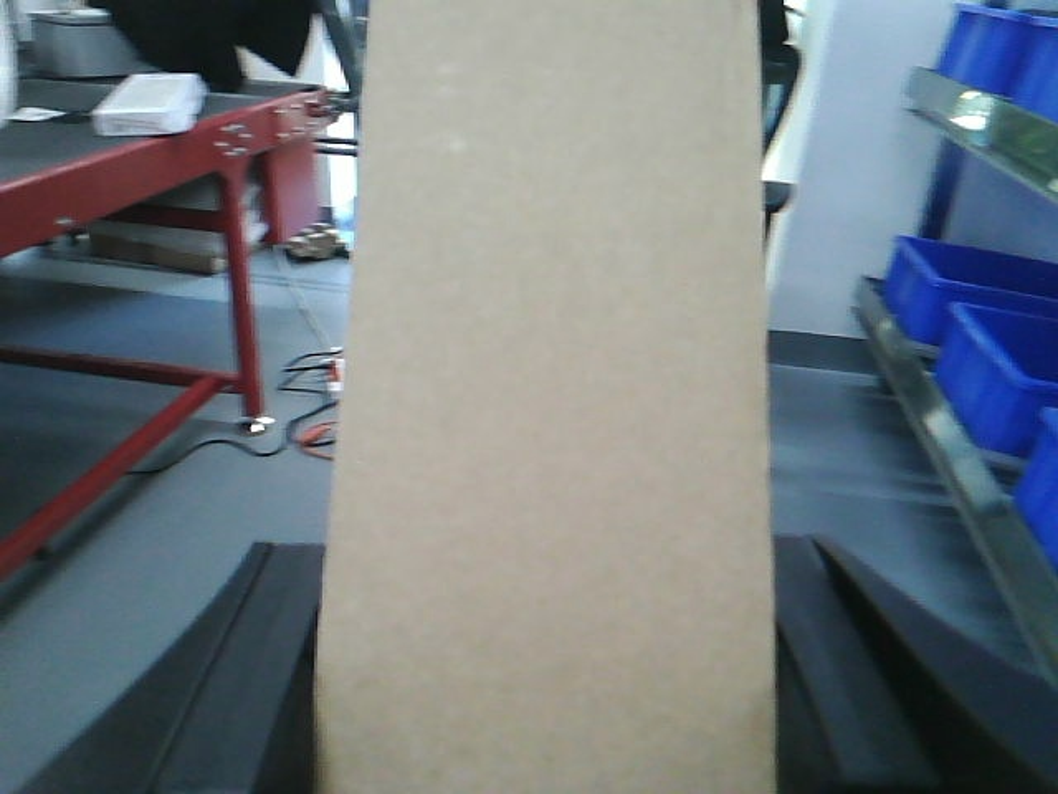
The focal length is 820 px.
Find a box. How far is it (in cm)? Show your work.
Pixel: (554, 416)
Opposite edges: (346, 396), (767, 396)
Apparent size = 767 − 346 = 421 px
Actual size ≈ 4.3 cm
Depth = focal length × actual size ÷ apparent size = 820 × 4.3 ÷ 421 = 8.4 cm
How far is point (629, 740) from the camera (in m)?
0.078
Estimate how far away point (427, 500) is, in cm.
8.1
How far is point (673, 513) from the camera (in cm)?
8.1
